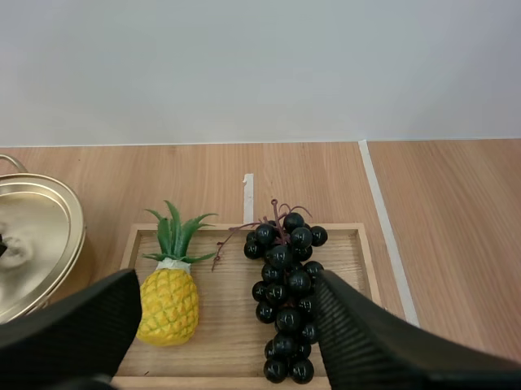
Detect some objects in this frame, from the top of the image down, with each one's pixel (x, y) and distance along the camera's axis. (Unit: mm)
- metal pot: [42, 227]; 304 mm
- black grape bunch: [284, 295]; 278 mm
- yellow toy pineapple: [169, 296]; 267 mm
- wooden tray: [225, 351]; 294 mm

